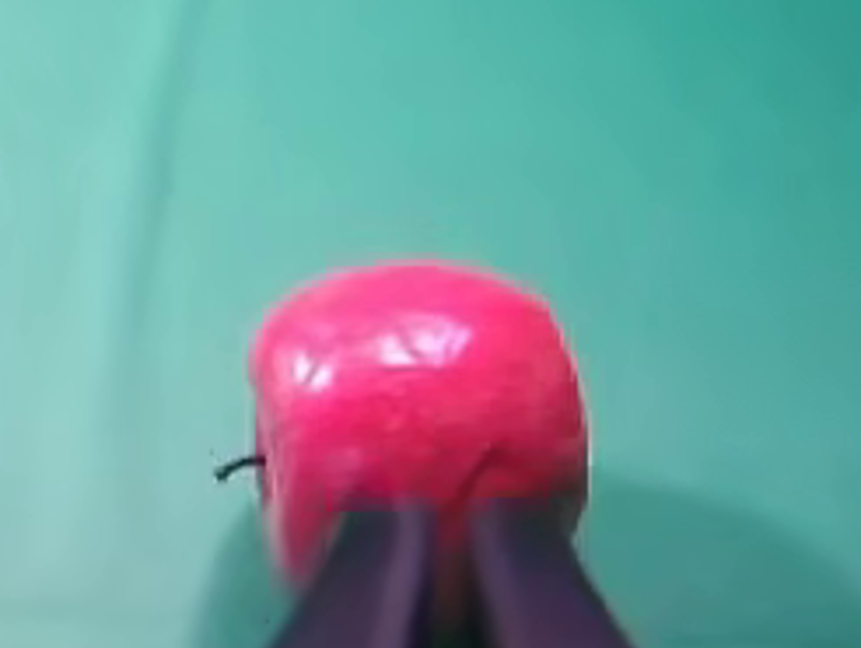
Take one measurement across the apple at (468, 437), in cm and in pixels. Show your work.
Real size ≈ 6.9 cm
Edge pixels: (258, 406), (587, 455)
Apparent size = √((587 − 258)² + (455 − 406)²) = 333 px
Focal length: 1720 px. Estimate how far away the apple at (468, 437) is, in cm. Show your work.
Depth = focal length × real size / apparent size = 1720 × 6.9 / 333 = 35.6 cm
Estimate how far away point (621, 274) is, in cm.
47.6
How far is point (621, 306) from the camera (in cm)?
46.6
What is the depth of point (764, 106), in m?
0.536
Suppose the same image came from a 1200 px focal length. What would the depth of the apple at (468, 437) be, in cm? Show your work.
Depth = focal length × real size / apparent size = 1200 × 6.9 / 333 = 24.9 cm
